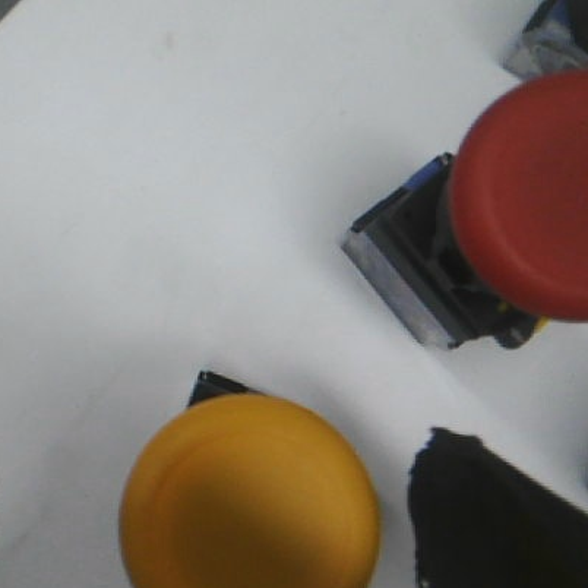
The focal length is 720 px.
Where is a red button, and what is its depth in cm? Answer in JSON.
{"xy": [560, 170], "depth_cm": 10.8}
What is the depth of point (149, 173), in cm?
18.4
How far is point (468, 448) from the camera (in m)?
0.114
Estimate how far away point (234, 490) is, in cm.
10.4
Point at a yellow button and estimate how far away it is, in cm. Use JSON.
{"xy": [252, 531], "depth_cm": 10.3}
